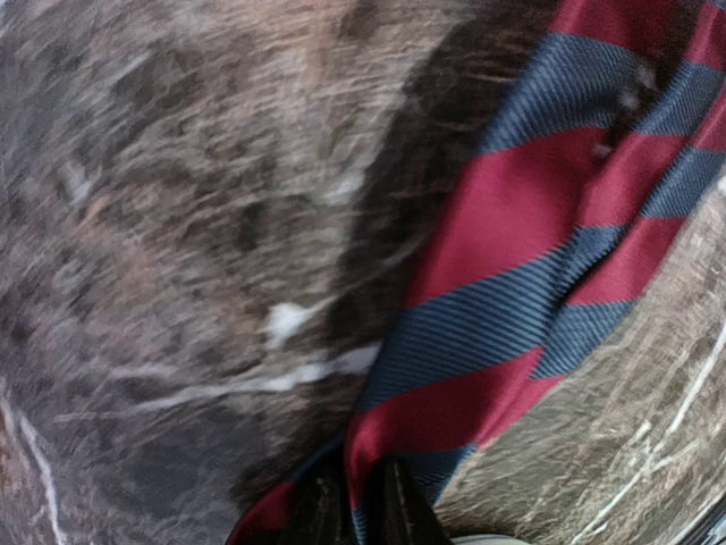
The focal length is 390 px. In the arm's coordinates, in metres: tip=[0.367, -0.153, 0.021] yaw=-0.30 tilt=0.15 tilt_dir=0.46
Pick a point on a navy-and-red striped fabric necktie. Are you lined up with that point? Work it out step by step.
Navy-and-red striped fabric necktie: at (556, 233)
Going straight down, the gripper lands at: (362, 480)
Error right in the picture: about 0.042 m
Error up in the picture: about 0.065 m
Picture right, in the arm's axes = (cos(yaw), sin(yaw)) = (cos(-0.30), sin(-0.30)) = (0.955, -0.296)
Picture up, in the arm's axes = (-sin(yaw), cos(yaw)) = (0.296, 0.955)
Move = error right * picture right + error up * picture up = 0.042 * (0.955, -0.296) + 0.065 * (0.296, 0.955) = (0.059, 0.050) m
New position = tip + move = (0.367, -0.153) + (0.059, 0.050) = (0.426, -0.103) m
Distance to move = sqrt(0.059^2 + 0.050^2) = 0.077 m
Lined up (within 0.02 m)? 0.077 >= 0.02, so no
